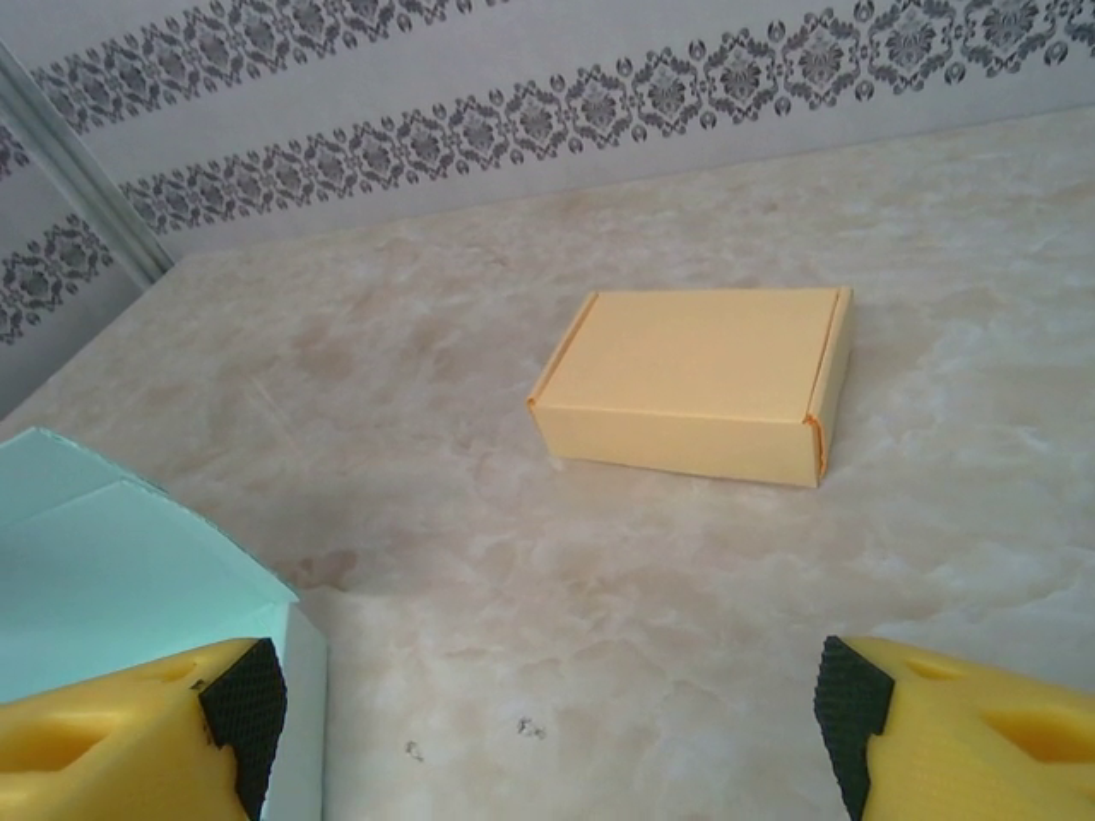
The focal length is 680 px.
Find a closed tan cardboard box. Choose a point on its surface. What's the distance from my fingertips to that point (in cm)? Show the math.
Where the fingertips would meet: at (552, 671), depth ≈ 9.3 cm
Closed tan cardboard box: at (693, 385), depth ≈ 33.4 cm
Ahead = object depth - fingertip depth = 33.4 - 9.3 = 24.1 cm
Right of the fingertips ≈ 7.2 cm
Down from the fingertips ≈ -5.1 cm
Total distance = sqrt(ahead^2 + right^2 + down^2) = sqrt(24.1^2 + 7.2^2 + (-5.1)^2) = 25.7 cm
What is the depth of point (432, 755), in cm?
28.5
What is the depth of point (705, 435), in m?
0.32
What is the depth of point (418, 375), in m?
0.50
